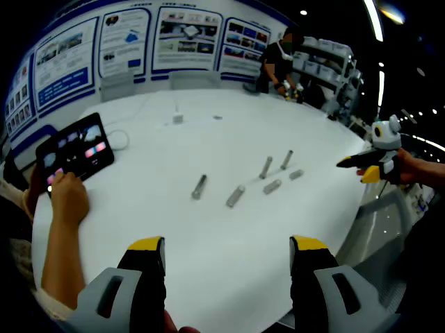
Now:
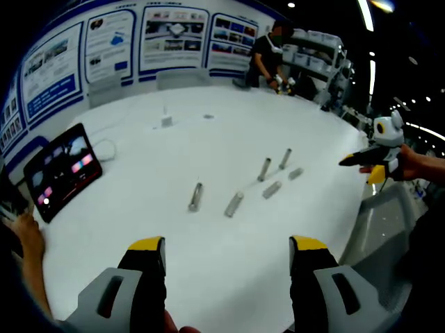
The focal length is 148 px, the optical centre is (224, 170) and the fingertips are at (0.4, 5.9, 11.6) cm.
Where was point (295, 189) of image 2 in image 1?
[295, 188]
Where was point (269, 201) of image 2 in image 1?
[269, 197]
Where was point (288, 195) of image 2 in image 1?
[288, 193]
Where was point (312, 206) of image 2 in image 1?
[310, 205]
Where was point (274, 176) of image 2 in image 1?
[275, 175]
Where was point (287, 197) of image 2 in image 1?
[287, 195]
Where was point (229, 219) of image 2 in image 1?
[230, 210]
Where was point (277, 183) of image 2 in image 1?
[277, 181]
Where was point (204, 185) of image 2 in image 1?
[208, 177]
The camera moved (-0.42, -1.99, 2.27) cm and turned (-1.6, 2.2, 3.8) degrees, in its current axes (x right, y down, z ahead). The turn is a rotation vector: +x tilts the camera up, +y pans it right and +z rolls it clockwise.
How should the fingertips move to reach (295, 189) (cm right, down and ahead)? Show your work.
Match in image 1: (295, 188)
Lens distortion: small
Corrected for the turn = (295, 188) rotated by (1.6, -2.2, -3.8) degrees = (289, 179)
Shift in y = 179 - 189 = -10 px
Pixels from centre = 179 - 170 = 9 px
Depth = (focal length * move down - pixels from centre * move ahead) / shift = (148 * (-1.99) - 9 * 2.27) / (-10) = (-294.52 - 20.43) / (-10) = -314.95 / (-10) = 31.5 cm
Right of the camera ~ 16.4 cm
Down from the camera ~ 4.4 cm
From the fingertips = (right, down, depth) - fingertips = (16.4, 4.4, 31.5) - (0.4, 5.9, 11.6) = (16.0, -1.5, 19.9) cm
Between the fingers? no
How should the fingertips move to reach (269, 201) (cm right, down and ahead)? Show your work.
Match in image 1: (269, 197)
Lens distortion: too large to triangulate
Depth ~ 28.1 cm
Right of the camera ~ 8.9 cm
Down from the camera ~ 6.3 cm
From the fingertips = (right, down, depth) - fingertips = (8.9, 6.3, 28.1) - (0.4, 5.9, 11.6) = (8.5, 0.4, 16.5) cm
Between the fingers? no
